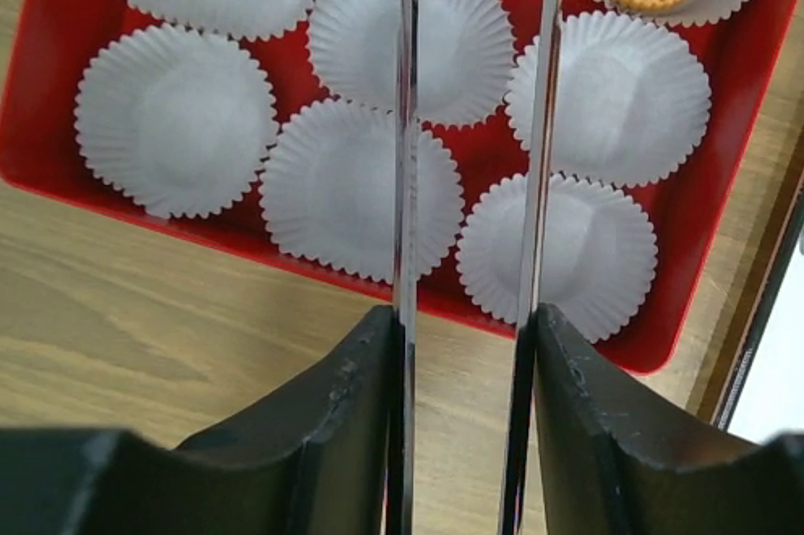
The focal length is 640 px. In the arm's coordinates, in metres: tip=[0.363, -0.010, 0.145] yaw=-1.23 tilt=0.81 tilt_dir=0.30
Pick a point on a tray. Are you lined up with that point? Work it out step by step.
Tray: at (75, 12)
Where the gripper would land if lowered vertically: (459, 270)
Gap right in the picture ≈ -0.136 m
Gap up in the picture ≈ 0.097 m
Picture right, in the arm's axes = (cos(yaw), sin(yaw)) = (cos(-1.23), sin(-1.23)) = (0.334, -0.942)
Picture up, in the arm's axes = (-sin(yaw), cos(yaw)) = (0.942, 0.334)
Move = gap right × picture right + gap up × picture up = -0.136 × (0.334, -0.942) + 0.097 × (0.942, 0.334) = (0.046, 0.161) m
New position = tip + move = (0.363, -0.010) + (0.046, 0.161) = (0.409, 0.151) m
Length of the move = √(0.046² + 0.161²) = 0.167 m
Lined up (within 0.02 m)? 0.167 ≥ 0.02, so no
